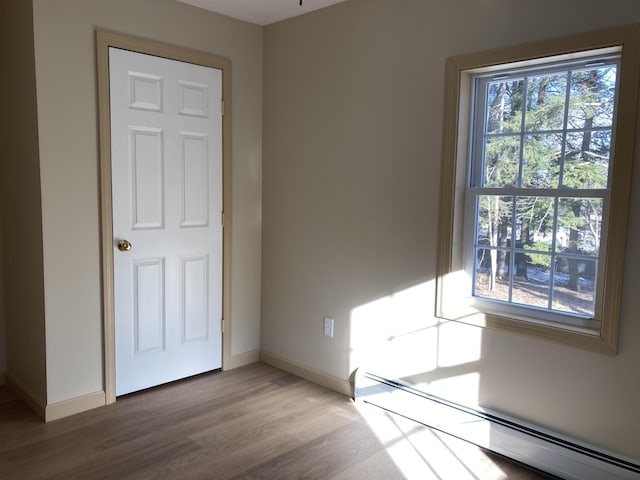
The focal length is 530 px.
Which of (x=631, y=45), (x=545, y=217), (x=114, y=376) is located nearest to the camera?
(x=631, y=45)

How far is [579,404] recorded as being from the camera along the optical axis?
244 cm

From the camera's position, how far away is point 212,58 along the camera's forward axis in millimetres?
3473

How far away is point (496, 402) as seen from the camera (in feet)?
8.91

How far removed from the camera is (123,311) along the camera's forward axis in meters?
3.20

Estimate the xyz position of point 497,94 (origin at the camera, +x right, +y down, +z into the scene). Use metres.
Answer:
(0.92, -0.75, 2.75)

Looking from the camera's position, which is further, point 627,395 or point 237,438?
point 237,438

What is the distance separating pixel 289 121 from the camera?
3.63 m

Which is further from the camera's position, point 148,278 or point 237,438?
point 148,278

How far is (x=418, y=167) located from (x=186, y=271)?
5.38 feet

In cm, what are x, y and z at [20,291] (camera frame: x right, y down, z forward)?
(-179, 31, 318)

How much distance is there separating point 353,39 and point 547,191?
1471 mm

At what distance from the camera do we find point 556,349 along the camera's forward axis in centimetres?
250

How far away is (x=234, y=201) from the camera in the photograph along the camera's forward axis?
371 centimetres

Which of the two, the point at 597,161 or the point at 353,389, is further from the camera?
the point at 353,389

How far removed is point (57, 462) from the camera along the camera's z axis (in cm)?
253

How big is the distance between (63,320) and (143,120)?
124 cm

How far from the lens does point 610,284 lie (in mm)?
2316

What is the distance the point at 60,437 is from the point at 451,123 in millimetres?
2621

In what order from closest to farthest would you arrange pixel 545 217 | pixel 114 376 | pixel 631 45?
1. pixel 631 45
2. pixel 545 217
3. pixel 114 376

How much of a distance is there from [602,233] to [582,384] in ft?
2.28

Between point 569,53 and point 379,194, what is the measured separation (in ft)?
4.00

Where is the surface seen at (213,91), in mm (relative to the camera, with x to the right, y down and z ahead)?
(-701, -978, 3498)
